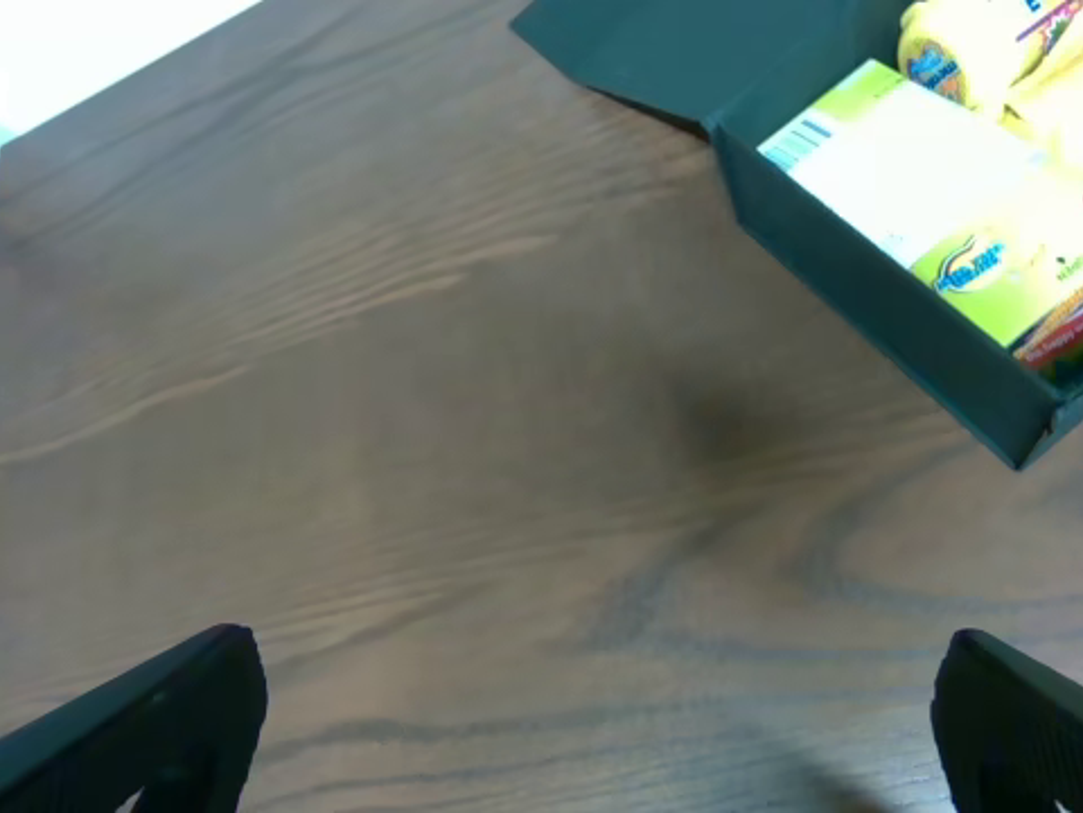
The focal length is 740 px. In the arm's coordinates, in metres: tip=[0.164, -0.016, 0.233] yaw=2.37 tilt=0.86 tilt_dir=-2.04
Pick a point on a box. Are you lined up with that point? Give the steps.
Box: pixel (718, 64)
Spot straight below the gripper: (779, 677)
Offset right in the picture ≈ -0.010 m
Offset up in the picture ≈ 0.334 m
Picture right, in the arm's axes = (cos(yaw), sin(yaw)) = (cos(2.37), sin(2.37)) = (-0.717, 0.697)
Picture up, in the arm's axes = (-sin(yaw), cos(yaw)) = (-0.697, -0.717)
Move = offset right × picture right + offset up × picture up = -0.010 × (-0.717, 0.697) + 0.334 × (-0.697, -0.717) = (-0.226, -0.246) m
Goal = tip + move = (0.164, -0.016) + (-0.226, -0.246) = (-0.062, -0.262) m
Distance to move = √((-0.226)² + (-0.246)²) = 0.334 m
Lined up (within 0.02 m)? 0.334 ≥ 0.02, so no
